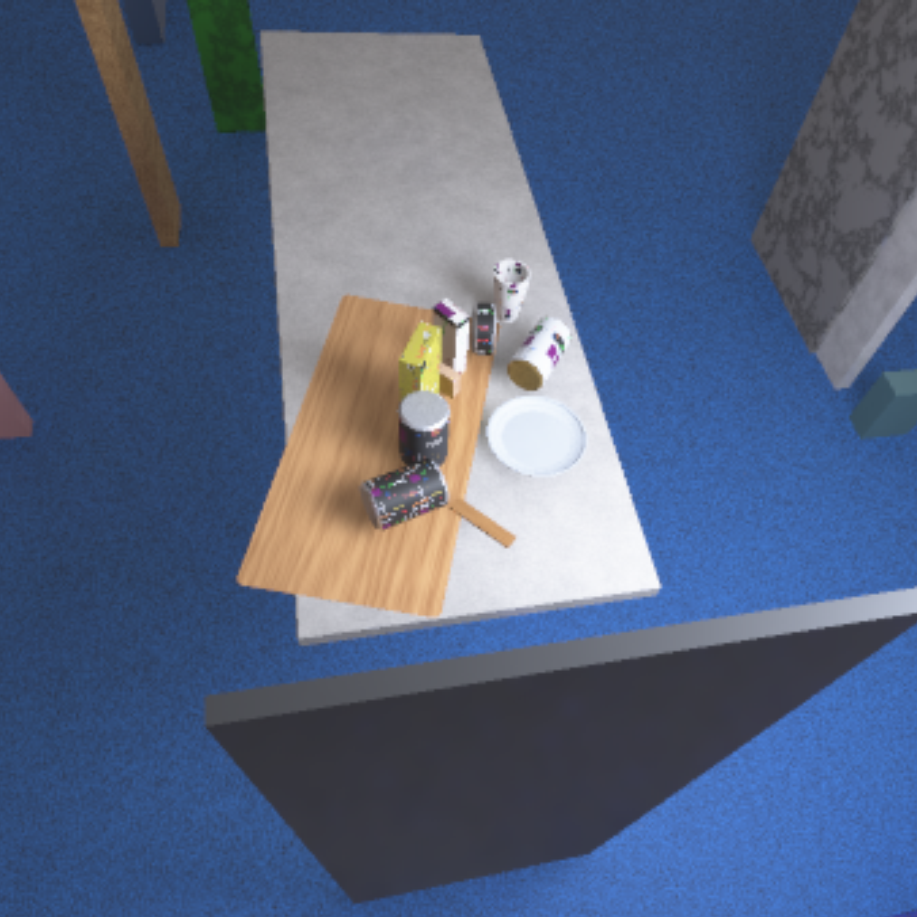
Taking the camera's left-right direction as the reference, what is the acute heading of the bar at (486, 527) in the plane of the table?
About 38 degrees
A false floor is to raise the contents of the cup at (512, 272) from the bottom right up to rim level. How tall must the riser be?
About 9.4 centimeters
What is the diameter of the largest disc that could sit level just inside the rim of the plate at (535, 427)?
About 15.5 centimeters
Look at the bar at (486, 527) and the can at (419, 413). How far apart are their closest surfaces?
About 6.0 centimeters
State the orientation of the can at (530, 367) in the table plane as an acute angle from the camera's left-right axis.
About 62 degrees
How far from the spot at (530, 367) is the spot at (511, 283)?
About 20.2 centimeters
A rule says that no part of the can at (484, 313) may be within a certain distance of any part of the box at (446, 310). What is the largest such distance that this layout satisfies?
About 1.9 centimeters
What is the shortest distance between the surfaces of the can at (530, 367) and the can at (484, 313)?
About 3.6 centimeters
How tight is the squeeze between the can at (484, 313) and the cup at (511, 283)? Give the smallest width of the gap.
About 2.4 centimeters
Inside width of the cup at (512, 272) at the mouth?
About 5.5 centimeters
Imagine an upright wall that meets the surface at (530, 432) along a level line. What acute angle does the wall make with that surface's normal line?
About 0 degrees
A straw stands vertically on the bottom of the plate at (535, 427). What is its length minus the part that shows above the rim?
About 1.0 centimeters
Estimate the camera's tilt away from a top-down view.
About 36 degrees
